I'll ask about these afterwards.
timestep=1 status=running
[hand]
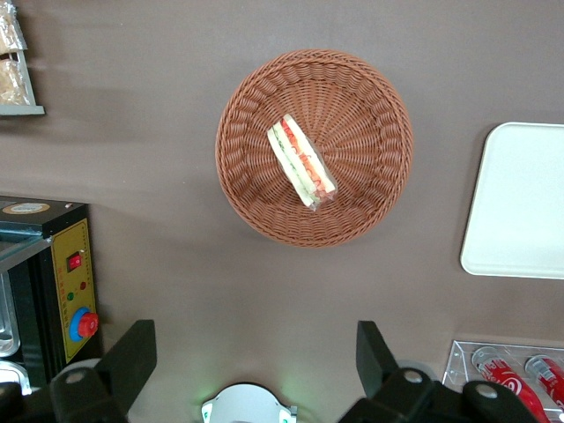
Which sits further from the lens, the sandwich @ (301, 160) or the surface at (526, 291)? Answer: The surface at (526, 291) lies farther out.
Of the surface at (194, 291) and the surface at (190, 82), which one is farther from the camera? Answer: Farther: the surface at (194, 291)
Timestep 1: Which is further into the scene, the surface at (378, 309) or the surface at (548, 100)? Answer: Looks like the surface at (378, 309).
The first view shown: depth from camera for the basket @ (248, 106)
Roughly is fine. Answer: It's roughly 0.52 meters from the lens.
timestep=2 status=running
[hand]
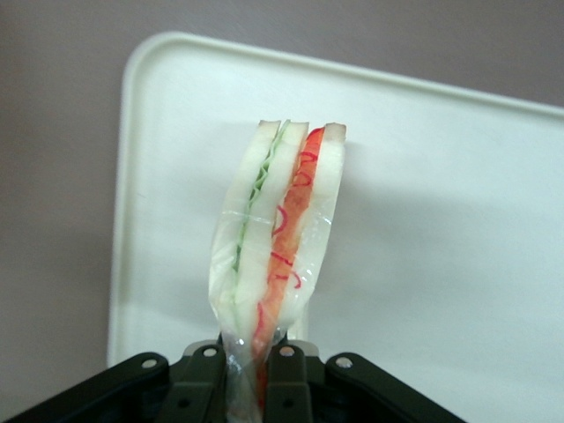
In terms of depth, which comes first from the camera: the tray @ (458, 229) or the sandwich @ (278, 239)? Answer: The sandwich is closest.
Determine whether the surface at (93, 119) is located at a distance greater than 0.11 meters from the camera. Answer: Yep
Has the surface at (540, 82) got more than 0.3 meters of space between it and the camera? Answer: Nope
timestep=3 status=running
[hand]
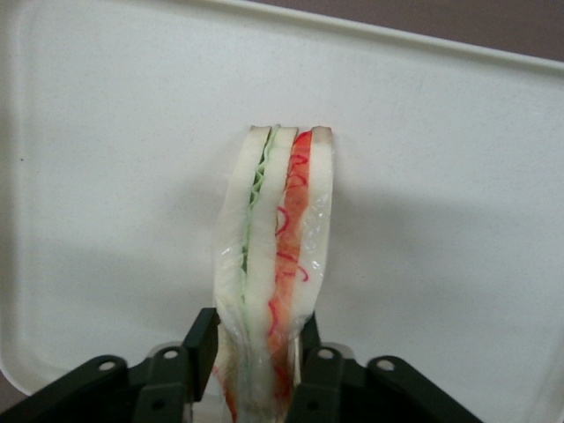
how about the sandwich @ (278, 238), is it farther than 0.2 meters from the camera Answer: Nope
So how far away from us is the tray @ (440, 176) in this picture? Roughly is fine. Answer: About 0.20 meters from the camera.
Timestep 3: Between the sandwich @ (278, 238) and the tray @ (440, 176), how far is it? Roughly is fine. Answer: They're about 0.11 meters apart.
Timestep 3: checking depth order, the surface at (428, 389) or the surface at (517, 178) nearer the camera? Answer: The surface at (428, 389) is nearer.
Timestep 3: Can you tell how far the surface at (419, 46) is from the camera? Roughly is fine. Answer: Close to 0.18 meters.
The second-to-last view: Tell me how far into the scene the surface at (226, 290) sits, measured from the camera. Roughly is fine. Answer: That's 0.13 meters.
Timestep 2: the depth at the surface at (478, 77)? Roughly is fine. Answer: The camera is 0.20 meters from the surface at (478, 77).
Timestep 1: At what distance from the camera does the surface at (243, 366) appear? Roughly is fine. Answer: 0.70 meters.
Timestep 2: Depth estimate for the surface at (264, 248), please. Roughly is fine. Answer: Somewhere near 0.14 meters.
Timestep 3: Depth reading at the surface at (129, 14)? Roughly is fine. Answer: It's roughly 0.18 meters from the lens.
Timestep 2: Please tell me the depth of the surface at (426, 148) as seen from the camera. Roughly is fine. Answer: Roughly 0.21 meters.
